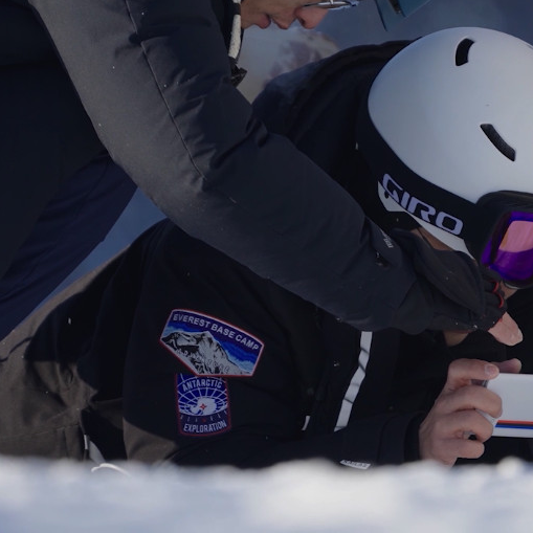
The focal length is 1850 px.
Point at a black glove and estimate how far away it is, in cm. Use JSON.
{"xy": [443, 289], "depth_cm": 166.0}
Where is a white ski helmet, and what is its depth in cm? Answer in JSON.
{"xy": [486, 150], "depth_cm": 199.0}
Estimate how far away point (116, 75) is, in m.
1.468
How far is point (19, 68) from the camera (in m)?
1.652
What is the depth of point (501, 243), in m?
1.955
